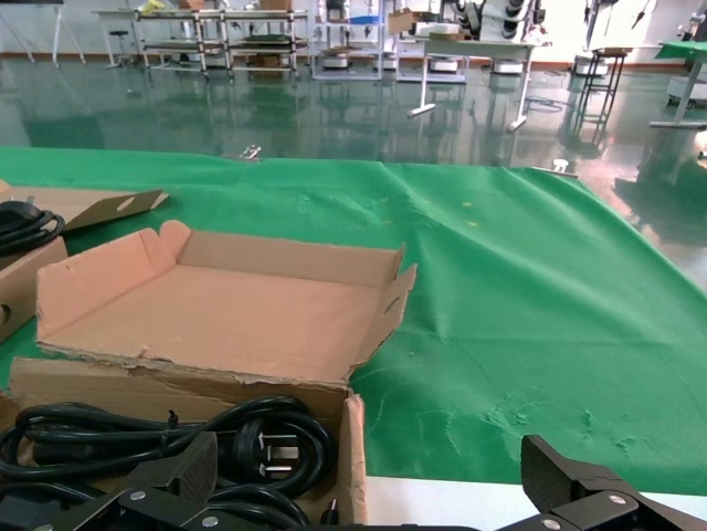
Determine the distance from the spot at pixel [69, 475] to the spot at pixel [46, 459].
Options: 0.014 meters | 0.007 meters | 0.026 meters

0.026 meters

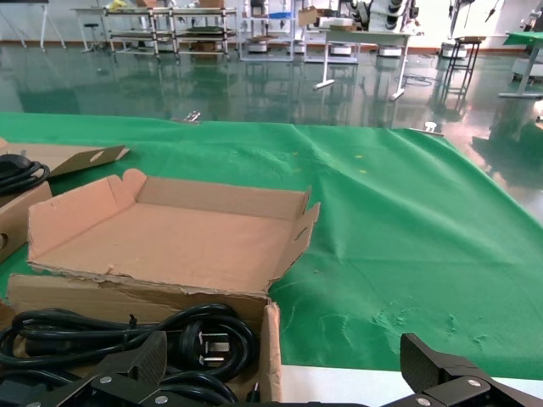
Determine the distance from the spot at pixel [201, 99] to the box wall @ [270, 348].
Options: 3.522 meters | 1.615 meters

3.522 meters

